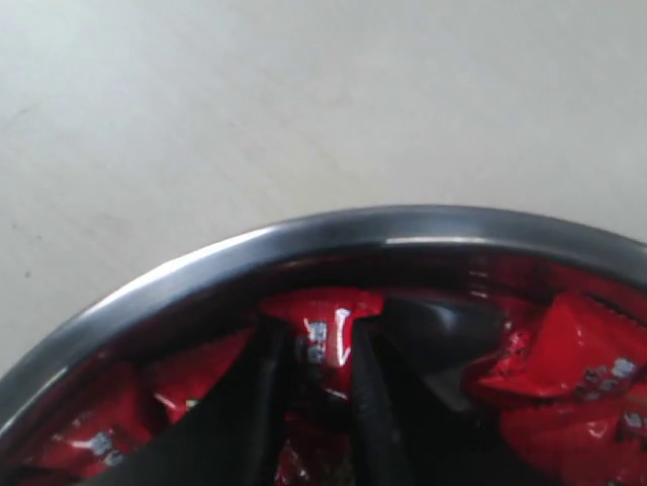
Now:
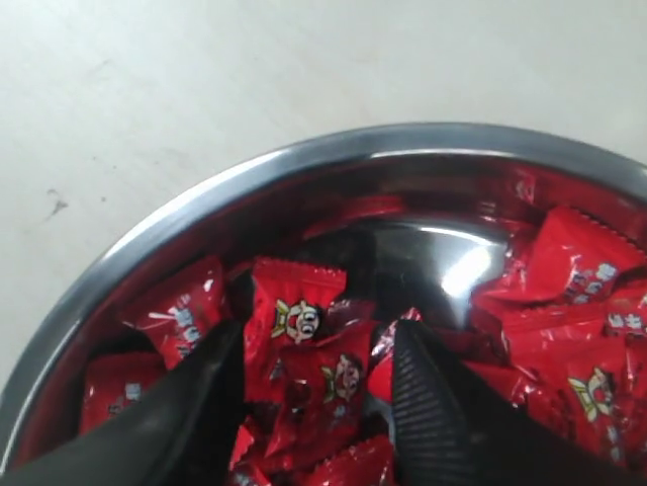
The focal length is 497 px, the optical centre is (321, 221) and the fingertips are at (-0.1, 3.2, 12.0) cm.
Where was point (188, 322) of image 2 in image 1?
[107, 447]
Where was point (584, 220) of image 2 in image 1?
[598, 308]
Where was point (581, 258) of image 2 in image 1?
[594, 353]
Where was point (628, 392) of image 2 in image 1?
out of view
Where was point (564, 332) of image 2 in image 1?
[573, 432]
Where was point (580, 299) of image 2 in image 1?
[592, 396]
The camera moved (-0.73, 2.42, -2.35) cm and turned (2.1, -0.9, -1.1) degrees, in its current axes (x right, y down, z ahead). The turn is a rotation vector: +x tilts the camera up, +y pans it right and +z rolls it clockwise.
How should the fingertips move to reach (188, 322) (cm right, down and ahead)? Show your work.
Same point in image 1: (107, 447)
Lens distortion: small
Corrected for the turn = (107, 447) rotated by (-2.1, 0.9, 1.1) degrees = (108, 464)
Parallax in y = 464 - 322 = 142 px
Pixels from centre = 464 - 221 = 243 px
Depth = (focal length * move down - pixels from centre * move ahead) / parallax = (497 * 2.42 - 243 * (-2.35)) / 142 = (1202.74 - (-571.05)) / 142 = 1773.79 / 142 = 12.5 cm
Right of the camera = (x - centre x) * depth / focal length = (188 - 321) * 12.5 / 497 = -3.3 cm
Down from the camera = (y - centre y) * depth / focal length = (322 - 221) * 12.5 / 497 = 2.5 cm
From the fingertips = (right, down, depth) - fingertips = (-3.3, 2.5, 12.5) - (-0.1, 3.2, 12.0) = (-3.2, -0.7, 0.5) cm
Between the fingers? maybe
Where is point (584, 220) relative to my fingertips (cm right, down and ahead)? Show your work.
Same point in image 1: (598, 308)
Lens distortion: small
Corrected for the turn = (598, 308) rotated by (-2.1, 0.9, 1.1) degrees = (608, 333)
Parallax in y = 333 - 220 = 113 px
Pixels from centre = 333 - 221 = 112 px
Depth = (focal length * move down - pixels from centre * move ahead) / parallax = (497 * 2.42 - 112 * (-2.35)) / 113 = (1202.74 - (-263.2)) / 113 = 1465.94 / 113 = 13.0 cm
Right of the camera = (x - centre x) * depth / focal length = (584 - 321) * 13.0 / 497 = 6.9 cm
Down from the camera = (y - centre y) * depth / focal length = (220 - 221) * 13.0 / 497 = 0.0 cm
From the fingertips = (right, down, depth) - fingertips = (6.9, 0.0, 13.0) - (-0.1, 3.2, 12.0) = (7.0, -3.2, 1.0) cm
Between the fingers? no
